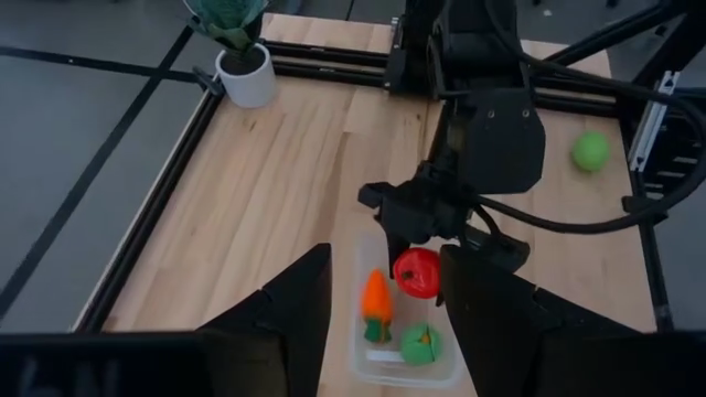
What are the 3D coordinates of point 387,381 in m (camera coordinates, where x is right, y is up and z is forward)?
(0.040, -0.221, 0.440)

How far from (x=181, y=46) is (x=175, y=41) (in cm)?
7.4

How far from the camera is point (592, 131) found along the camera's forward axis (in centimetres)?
61.6

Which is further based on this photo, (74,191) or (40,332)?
(74,191)

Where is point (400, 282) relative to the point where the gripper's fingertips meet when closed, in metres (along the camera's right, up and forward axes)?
(0.041, -0.071, 0.289)

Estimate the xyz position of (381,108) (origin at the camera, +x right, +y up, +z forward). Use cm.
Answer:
(4.7, 17.2, 65.8)

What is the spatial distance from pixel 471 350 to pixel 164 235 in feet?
1.846

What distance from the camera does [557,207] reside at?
0.549 metres

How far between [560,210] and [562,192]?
3.3cm

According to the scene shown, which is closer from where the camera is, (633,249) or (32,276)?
(633,249)

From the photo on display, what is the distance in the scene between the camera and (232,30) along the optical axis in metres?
0.533

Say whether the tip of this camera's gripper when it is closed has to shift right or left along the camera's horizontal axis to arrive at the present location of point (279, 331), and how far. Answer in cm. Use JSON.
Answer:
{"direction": "left", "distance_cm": 2.3}

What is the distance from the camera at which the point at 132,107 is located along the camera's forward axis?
1870mm

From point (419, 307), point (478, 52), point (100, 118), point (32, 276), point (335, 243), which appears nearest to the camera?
point (478, 52)

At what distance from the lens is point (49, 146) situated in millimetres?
1759

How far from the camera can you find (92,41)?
7.037 ft

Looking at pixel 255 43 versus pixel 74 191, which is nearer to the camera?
pixel 255 43

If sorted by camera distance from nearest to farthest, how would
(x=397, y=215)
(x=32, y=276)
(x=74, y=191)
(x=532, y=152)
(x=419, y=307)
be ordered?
(x=532, y=152), (x=397, y=215), (x=419, y=307), (x=32, y=276), (x=74, y=191)

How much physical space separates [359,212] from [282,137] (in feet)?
0.663

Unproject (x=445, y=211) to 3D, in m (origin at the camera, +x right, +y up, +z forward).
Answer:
(0.081, -0.008, 0.324)

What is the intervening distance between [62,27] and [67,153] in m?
1.079

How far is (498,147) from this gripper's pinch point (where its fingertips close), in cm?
18.9

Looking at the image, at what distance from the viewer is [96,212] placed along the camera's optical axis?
1.561 m

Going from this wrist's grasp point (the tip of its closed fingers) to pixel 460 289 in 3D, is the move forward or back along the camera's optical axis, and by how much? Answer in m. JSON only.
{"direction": "back", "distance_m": 0.020}

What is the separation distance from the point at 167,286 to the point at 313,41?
548mm

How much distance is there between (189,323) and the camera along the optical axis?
1.586 ft

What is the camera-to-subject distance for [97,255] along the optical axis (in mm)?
1460
